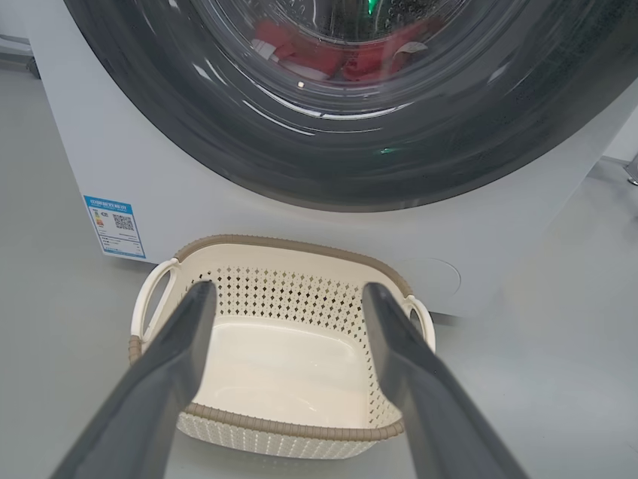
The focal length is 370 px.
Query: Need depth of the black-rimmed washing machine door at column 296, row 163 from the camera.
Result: 35.1 centimetres
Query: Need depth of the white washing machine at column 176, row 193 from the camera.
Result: 42.5 centimetres
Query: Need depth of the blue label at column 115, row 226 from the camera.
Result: 47.4 centimetres
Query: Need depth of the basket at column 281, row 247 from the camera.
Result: 43.1 centimetres
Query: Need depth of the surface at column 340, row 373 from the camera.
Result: 46.8 centimetres
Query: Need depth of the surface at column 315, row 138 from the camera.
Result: 34.8 centimetres
